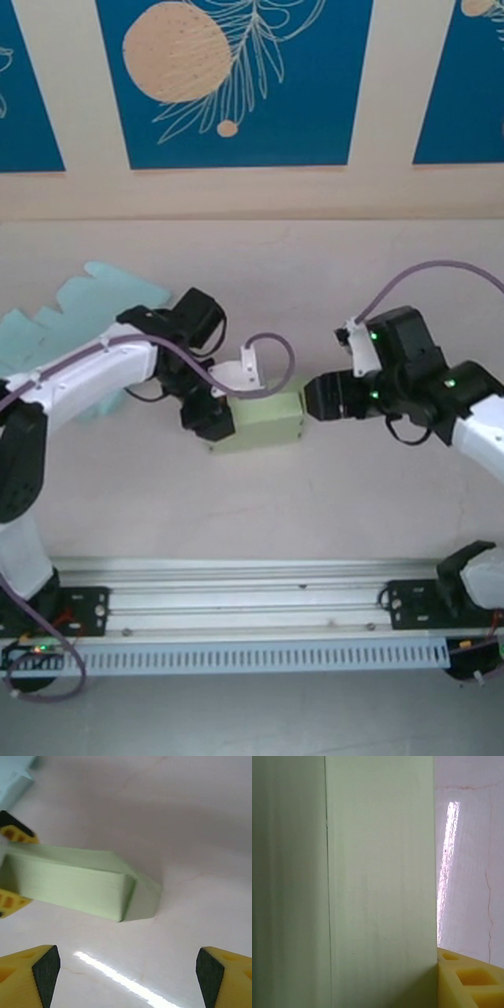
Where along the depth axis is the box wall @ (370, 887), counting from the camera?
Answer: 66 mm
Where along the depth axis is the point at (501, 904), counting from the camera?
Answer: 190 mm
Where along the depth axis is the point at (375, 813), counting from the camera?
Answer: 65 mm
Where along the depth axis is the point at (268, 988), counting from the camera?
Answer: 60 mm
